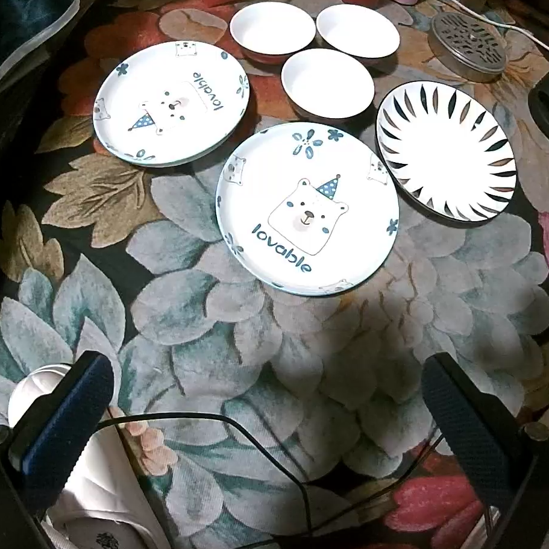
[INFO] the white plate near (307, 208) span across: 18.6 cm
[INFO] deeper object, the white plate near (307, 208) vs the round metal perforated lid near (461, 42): The round metal perforated lid
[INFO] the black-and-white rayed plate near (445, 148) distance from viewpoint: 42.8 cm
